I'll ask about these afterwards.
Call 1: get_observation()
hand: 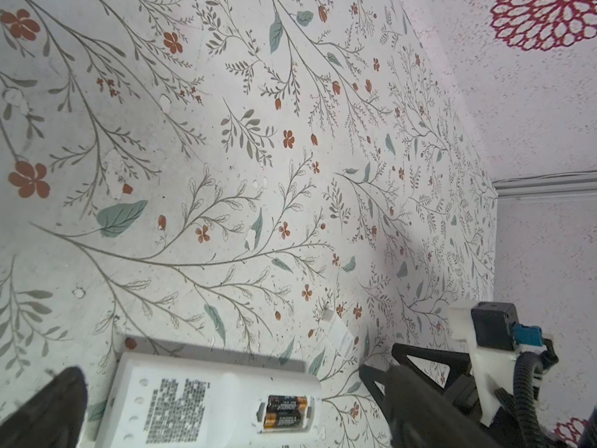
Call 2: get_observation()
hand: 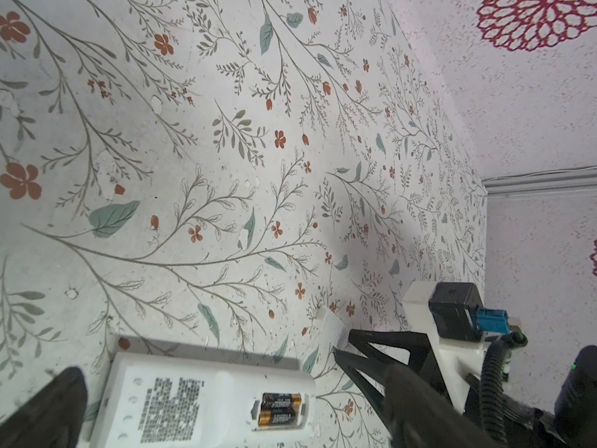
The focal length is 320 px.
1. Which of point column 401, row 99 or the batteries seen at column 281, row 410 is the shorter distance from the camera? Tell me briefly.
The batteries seen at column 281, row 410.
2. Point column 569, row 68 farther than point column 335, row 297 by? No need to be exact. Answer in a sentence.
Point column 569, row 68 is 0.27 m farther back.
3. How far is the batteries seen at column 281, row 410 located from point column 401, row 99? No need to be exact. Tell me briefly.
~0.45 m
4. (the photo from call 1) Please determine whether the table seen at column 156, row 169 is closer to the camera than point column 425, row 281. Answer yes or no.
Yes.
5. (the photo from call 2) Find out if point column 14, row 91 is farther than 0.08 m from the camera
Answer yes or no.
Yes.
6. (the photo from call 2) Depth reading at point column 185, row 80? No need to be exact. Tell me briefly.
Depth: 0.22 m.
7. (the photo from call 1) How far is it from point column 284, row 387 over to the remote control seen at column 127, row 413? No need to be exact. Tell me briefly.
Around 0.12 m.
